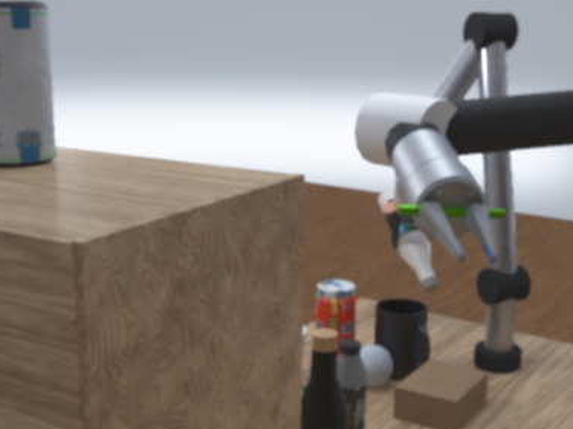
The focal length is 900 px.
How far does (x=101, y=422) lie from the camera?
50.8 cm

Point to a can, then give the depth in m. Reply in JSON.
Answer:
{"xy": [6, 83], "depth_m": 0.672}

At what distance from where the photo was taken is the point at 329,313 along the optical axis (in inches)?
57.98

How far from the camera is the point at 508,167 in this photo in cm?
146.6

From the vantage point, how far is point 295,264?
0.685m

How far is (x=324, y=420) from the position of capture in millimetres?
1004

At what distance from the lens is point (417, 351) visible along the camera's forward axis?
145.2cm

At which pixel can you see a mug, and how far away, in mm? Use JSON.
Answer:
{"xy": [402, 335], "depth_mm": 1438}

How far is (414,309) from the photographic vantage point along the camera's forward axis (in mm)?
1505

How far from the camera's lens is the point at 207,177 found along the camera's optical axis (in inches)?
26.13

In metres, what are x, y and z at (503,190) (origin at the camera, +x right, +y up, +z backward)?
(0.353, 0.039, -1.463)

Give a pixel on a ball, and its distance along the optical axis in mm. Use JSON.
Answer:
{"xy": [376, 364], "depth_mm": 1400}
